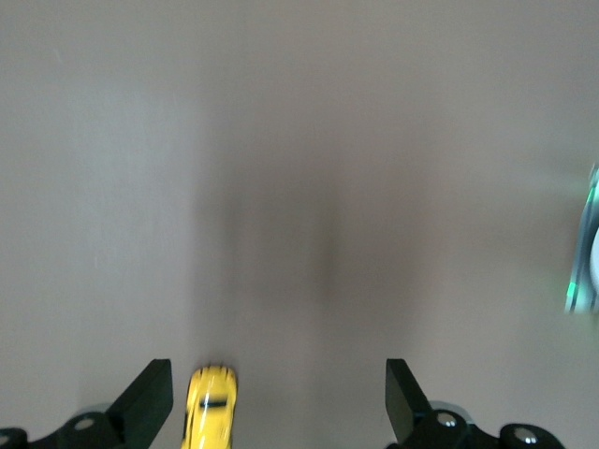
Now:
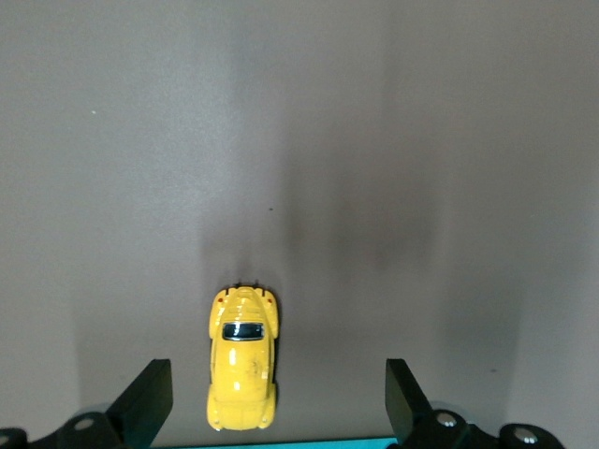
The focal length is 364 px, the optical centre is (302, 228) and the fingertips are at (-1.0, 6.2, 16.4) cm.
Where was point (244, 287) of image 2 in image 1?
[214, 366]
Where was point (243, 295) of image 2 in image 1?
[213, 373]
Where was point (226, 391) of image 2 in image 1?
[195, 447]
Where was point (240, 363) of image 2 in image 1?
[208, 425]
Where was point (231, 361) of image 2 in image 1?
[201, 425]
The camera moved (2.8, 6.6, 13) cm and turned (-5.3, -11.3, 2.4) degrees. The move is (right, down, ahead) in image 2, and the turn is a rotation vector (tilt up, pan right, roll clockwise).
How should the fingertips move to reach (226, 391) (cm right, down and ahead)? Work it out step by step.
Match in image 1: (195, 447)
Lens distortion: small
With the camera's turn undone = (195, 447) rotated by (5.3, 11.3, -2.4) degrees = (281, 400)
Shift in x = 281 - 226 = 55 px
Pixels from centre = 281 - 302 = -21 px
Depth = (focal length * move right - pixels from centre * move ahead) / shift = (364 * 2.8 - (-21) * 13) / 55 = (1019.2 - (-273)) / 55 = 1292.2 / 55 = 23.5 cm
Right of the camera = (x - centre x) * depth / focal length = (226 - 302) * 23.5 / 364 = -4.9 cm
Down from the camera = (y - centre y) * depth / focal length = (391 - 228) * 23.5 / 364 = 10.5 cm
Offset = (right, down, depth) - fingertips = (-4.9, 10.5, 23.5) - (-1.0, 6.2, 16.4) = (-3.9, 4.3, 7.1) cm
If I closed now, would that point be between the fingertips? no
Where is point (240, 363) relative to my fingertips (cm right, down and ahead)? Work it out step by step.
Match in image 1: (208, 425)
Lens distortion: small
With the camera's turn undone = (208, 425) rotated by (5.3, 11.3, -2.4) degrees = (291, 381)
Shift in x = 291 - 240 = 51 px
Pixels from centre = 291 - 302 = -11 px
Depth = (focal length * move right - pixels from centre * move ahead) / shift = (364 * 2.8 - (-11) * 13) / 51 = (1019.2 - (-143)) / 51 = 1162.2 / 51 = 22.8 cm
Right of the camera = (x - centre x) * depth / focal length = (240 - 302) * 22.8 / 364 = -3.9 cm
Down from the camera = (y - centre y) * depth / focal length = (363 - 228) * 22.8 / 364 = 8.5 cm
Offset = (right, down, depth) - fingertips = (-3.9, 8.5, 22.8) - (-1.0, 6.2, 16.4) = (-2.9, 2.3, 6.4) cm
If I closed now, would that point be between the fingertips? no
